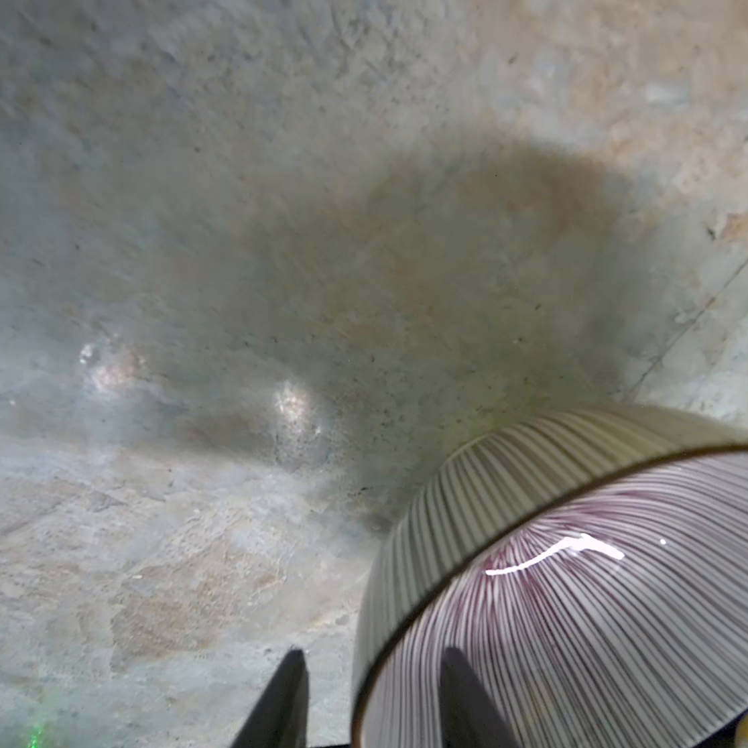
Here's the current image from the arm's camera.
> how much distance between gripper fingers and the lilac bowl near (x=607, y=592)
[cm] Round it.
About 9 centimetres.
